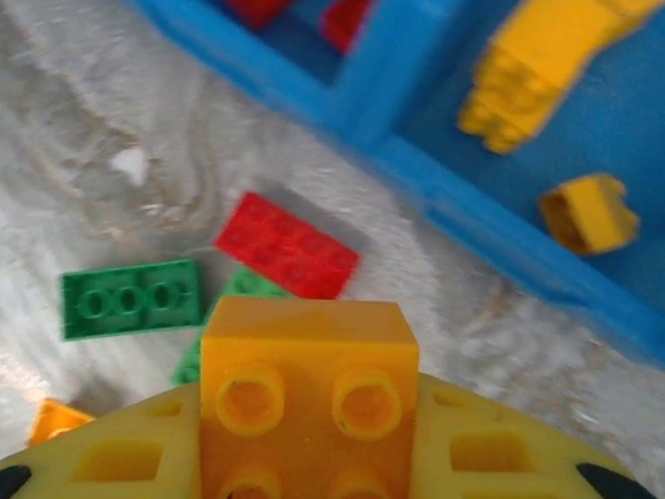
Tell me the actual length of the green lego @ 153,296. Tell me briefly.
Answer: Best guess, 2.5 inches.
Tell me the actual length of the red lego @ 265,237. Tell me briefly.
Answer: Best guess, 2.4 inches.
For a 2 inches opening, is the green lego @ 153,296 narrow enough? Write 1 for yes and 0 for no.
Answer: 1
